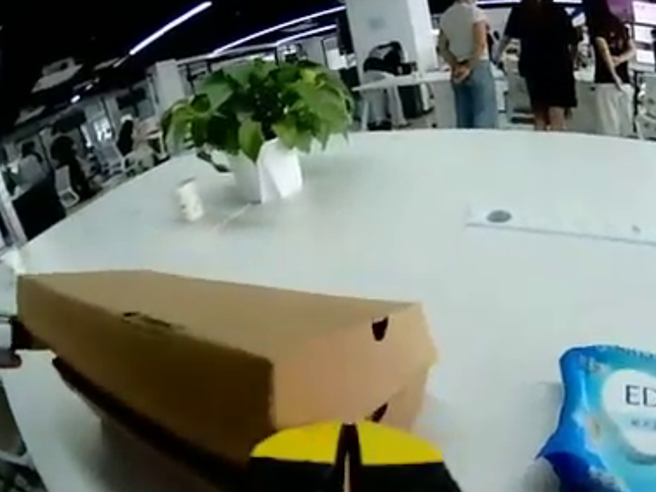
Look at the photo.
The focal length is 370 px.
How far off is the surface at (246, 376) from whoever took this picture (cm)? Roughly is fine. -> About 10cm.
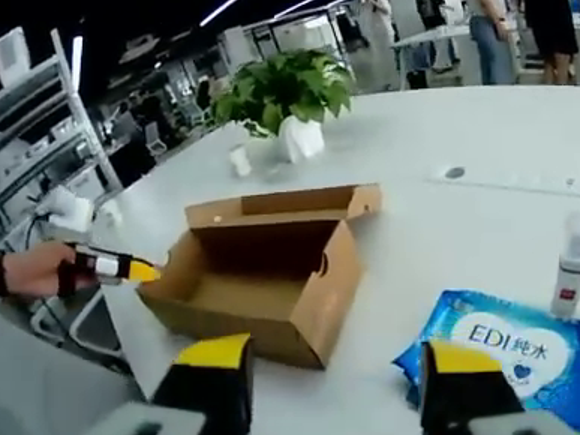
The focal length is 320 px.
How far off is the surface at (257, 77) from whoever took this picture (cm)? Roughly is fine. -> About 69cm.
